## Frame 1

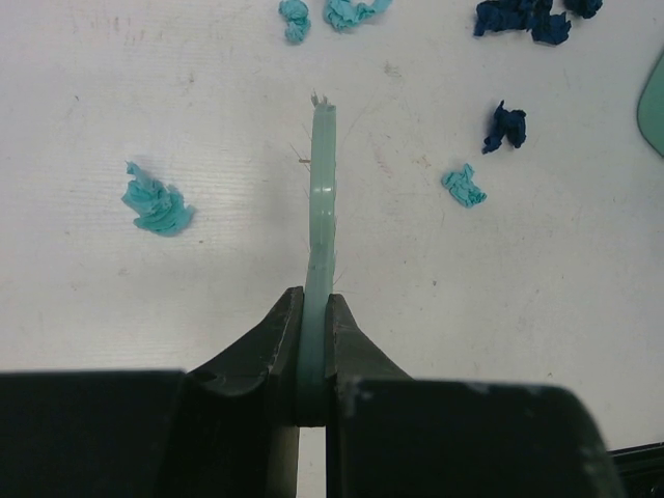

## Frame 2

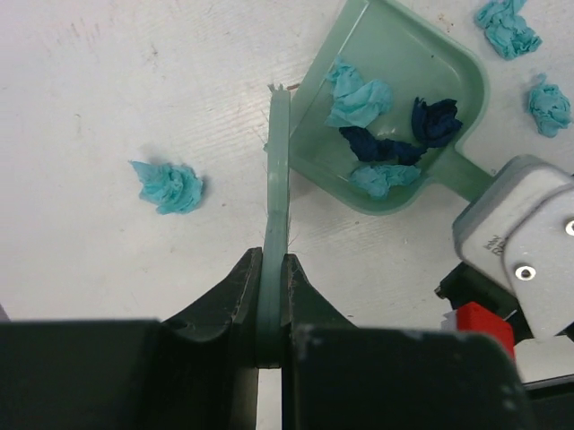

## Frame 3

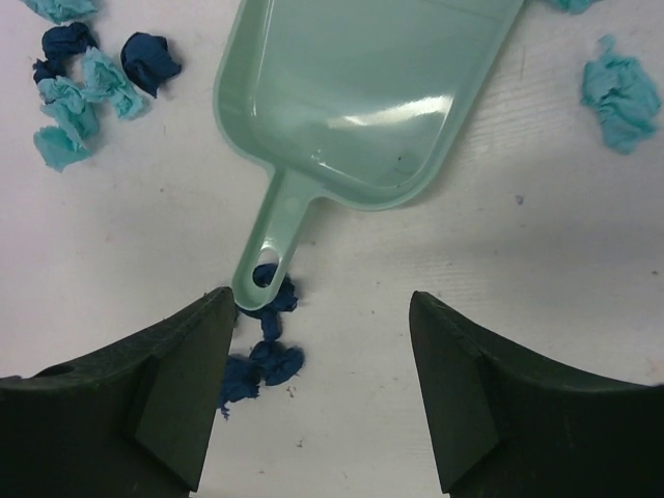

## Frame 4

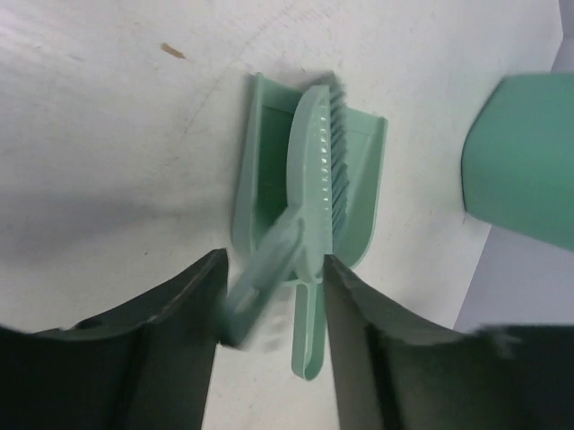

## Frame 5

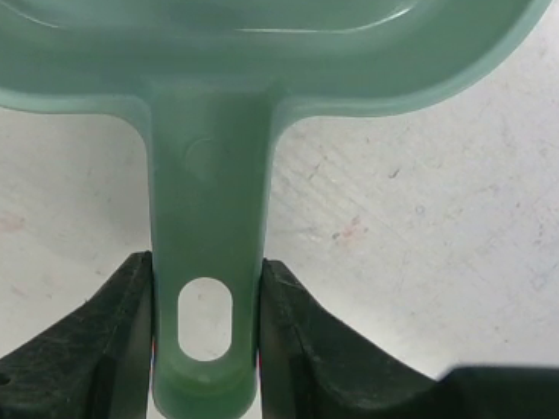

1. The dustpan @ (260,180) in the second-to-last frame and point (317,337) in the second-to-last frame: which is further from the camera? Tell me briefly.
Point (317,337) in the second-to-last frame, I'd say.
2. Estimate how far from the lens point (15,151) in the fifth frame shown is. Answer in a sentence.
It's about 15.2 centimeters away.
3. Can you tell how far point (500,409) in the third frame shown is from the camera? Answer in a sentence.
That's 7.3 centimeters.
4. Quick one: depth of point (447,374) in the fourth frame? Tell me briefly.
Roughly 3.9 centimeters from the viewpoint.
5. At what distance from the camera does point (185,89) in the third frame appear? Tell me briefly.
Looks like 27.4 centimeters.
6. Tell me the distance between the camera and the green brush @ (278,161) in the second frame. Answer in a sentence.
The green brush @ (278,161) in the second frame sits about 16.6 centimeters away.
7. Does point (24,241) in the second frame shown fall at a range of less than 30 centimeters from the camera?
No.
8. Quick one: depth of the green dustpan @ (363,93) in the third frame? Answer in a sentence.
I'd estimate 23.0 centimeters.
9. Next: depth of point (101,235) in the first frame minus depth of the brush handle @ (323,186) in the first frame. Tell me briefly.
18.4 centimeters.
